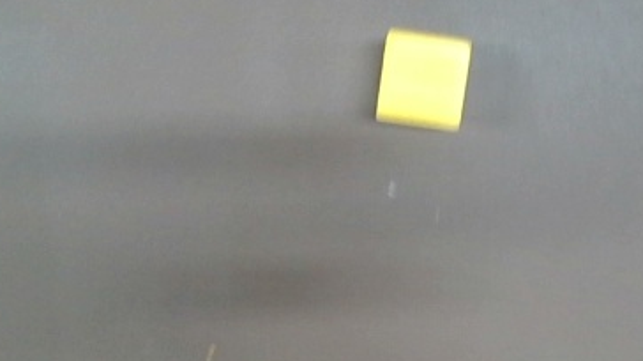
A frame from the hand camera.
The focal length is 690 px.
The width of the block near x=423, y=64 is 1.9 inches.
